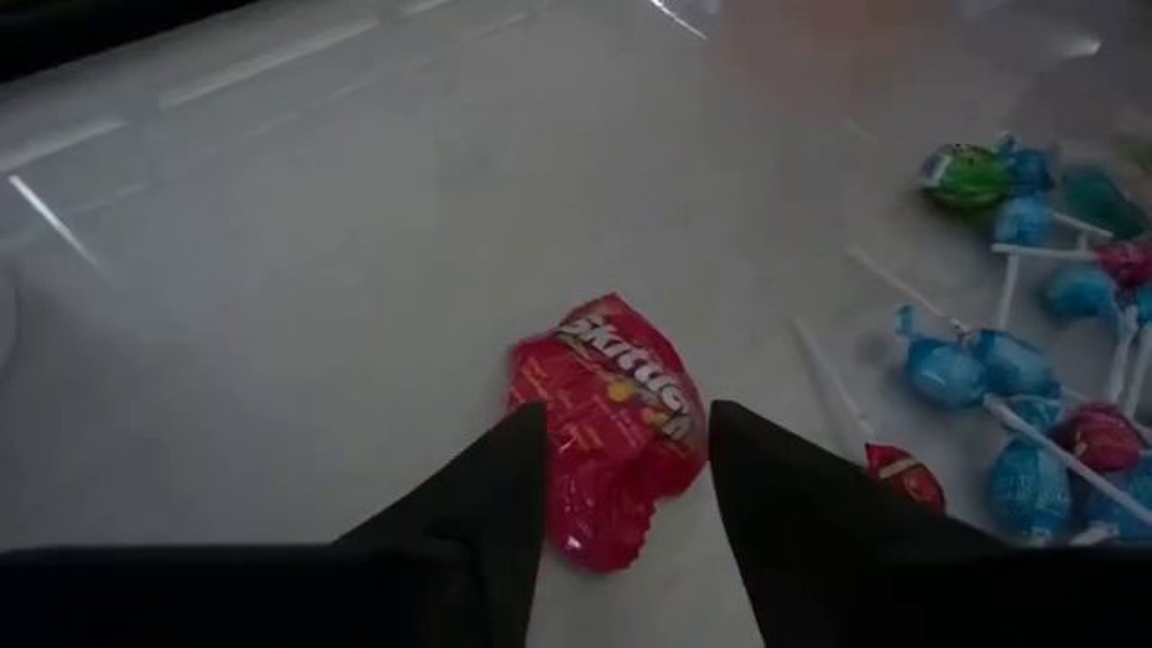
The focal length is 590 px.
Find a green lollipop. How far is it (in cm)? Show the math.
Location: (962, 171)
Edges: (940, 147), (987, 209)
Size in the image = sqrt((987 - 940)^2 + (209 - 147)^2) = 78 px
Physical size: about 3.3 cm
Distance from the camera = focal length * physical size / size in the image = 590 * 3.3 / 78 = 25.0 cm
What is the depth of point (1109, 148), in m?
0.30
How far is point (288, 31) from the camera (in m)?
0.25
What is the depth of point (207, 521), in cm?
14.3
